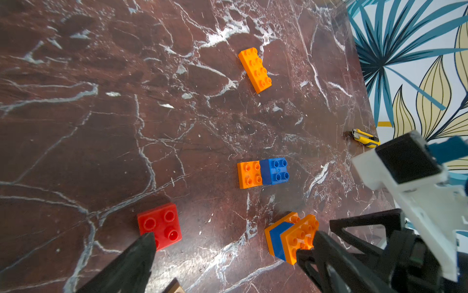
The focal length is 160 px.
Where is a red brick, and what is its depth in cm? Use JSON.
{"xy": [159, 228], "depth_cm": 14.4}
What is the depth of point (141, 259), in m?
0.08
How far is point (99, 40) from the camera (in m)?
0.16
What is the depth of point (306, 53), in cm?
37.6
